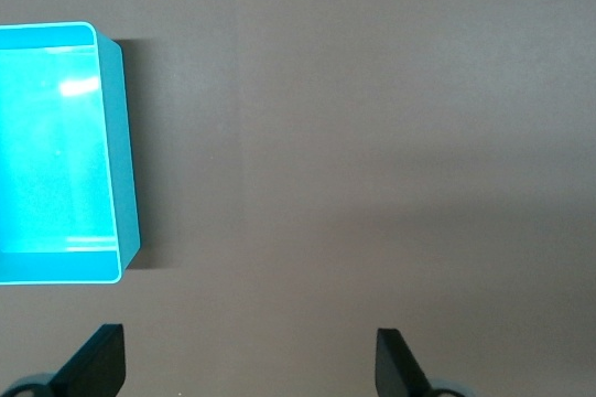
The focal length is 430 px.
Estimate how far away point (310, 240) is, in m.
0.635
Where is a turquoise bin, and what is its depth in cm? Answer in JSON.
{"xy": [28, 159], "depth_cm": 62.4}
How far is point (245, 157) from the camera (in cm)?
61.3
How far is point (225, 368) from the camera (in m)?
0.681
